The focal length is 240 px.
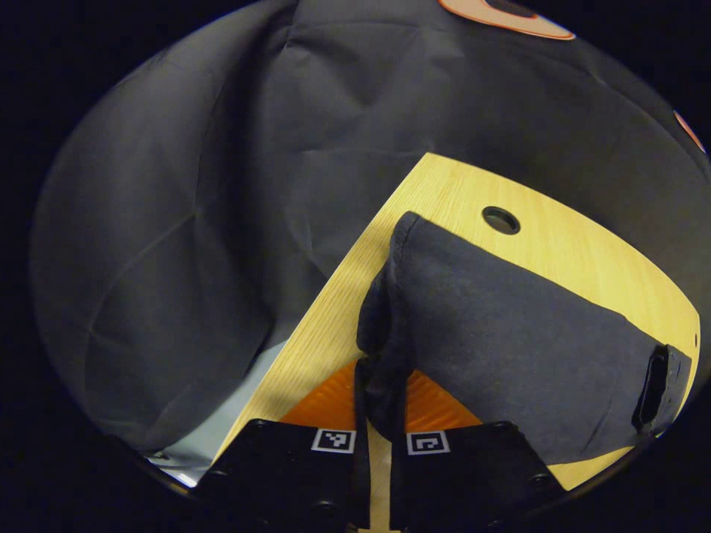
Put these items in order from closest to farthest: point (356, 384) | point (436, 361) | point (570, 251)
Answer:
1. point (356, 384)
2. point (436, 361)
3. point (570, 251)

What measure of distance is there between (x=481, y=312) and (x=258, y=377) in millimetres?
960

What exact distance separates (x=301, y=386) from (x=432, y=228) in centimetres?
20.7

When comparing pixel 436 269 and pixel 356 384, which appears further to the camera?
pixel 436 269

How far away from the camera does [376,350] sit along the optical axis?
0.169m

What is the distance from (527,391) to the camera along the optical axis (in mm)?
138

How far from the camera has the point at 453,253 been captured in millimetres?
220

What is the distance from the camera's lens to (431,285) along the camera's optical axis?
7.99 inches

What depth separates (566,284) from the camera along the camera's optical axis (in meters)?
0.206

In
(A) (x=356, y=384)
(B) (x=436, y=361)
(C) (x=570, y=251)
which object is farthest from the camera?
(C) (x=570, y=251)

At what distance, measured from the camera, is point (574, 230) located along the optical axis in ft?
0.860

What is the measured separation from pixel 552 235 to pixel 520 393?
0.846 ft

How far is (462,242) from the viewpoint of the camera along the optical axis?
8.89 inches

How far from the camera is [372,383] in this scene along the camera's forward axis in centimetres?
13.1

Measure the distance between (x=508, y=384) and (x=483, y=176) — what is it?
0.351 m

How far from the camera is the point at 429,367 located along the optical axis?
16.3 cm

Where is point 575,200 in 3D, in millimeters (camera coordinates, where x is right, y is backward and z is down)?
(400, -281, -146)

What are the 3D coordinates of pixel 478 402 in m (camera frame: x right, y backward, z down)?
(0.093, -0.139, 0.122)

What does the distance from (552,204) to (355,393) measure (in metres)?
0.443

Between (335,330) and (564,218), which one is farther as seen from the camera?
(564,218)

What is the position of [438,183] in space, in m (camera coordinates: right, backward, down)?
(0.116, -0.306, -0.136)

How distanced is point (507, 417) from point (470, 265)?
0.168 meters

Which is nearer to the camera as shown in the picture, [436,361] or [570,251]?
[436,361]
